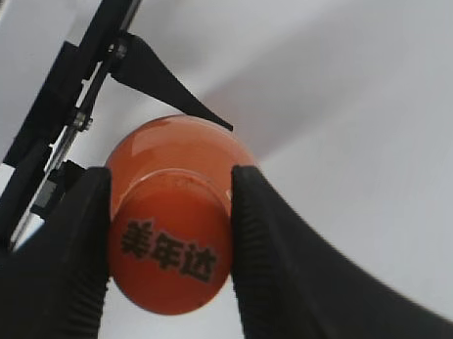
Robot: what's my move to the cap near (172, 255) in my own frame, on all axes? In mm, please.
0 mm left, 4 mm down, 14 mm back
